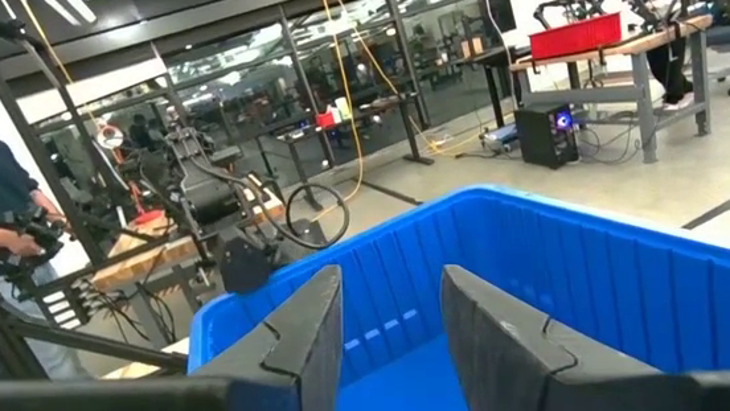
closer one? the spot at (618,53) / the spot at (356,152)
spot at (618,53)

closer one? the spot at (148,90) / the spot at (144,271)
spot at (144,271)

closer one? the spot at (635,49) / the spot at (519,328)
spot at (519,328)

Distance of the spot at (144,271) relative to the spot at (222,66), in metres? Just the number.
3.62

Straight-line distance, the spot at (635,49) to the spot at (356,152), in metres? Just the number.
2.88

